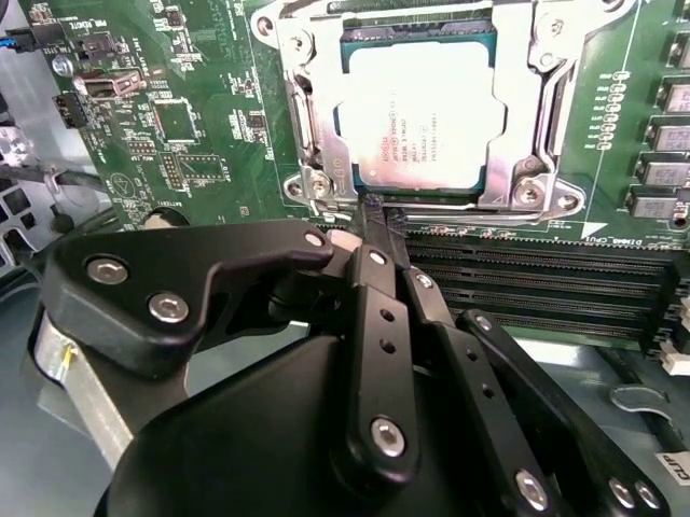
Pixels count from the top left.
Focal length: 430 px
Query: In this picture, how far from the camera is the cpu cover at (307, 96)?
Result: The cpu cover at (307, 96) appears at a camera distance of 13.4 cm.
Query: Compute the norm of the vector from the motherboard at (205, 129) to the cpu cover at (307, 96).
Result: A straight line from the motherboard at (205, 129) to the cpu cover at (307, 96) would be 4.8 cm long.
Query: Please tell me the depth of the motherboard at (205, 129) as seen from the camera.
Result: The camera sees the motherboard at (205, 129) at a depth of 16.0 cm.
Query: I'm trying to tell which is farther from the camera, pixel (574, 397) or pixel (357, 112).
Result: Of pixel (574, 397) and pixel (357, 112), the one with the larger depth is pixel (574, 397).
